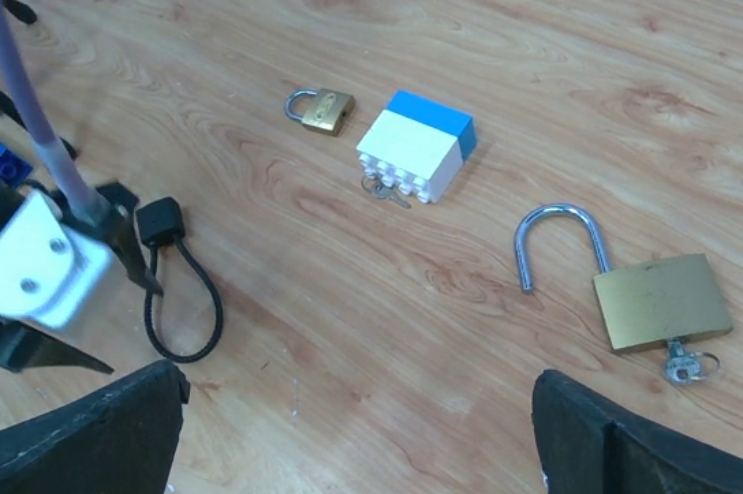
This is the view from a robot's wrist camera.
* **fingertips to the brass padlock @ (331, 104) (inches):** 15
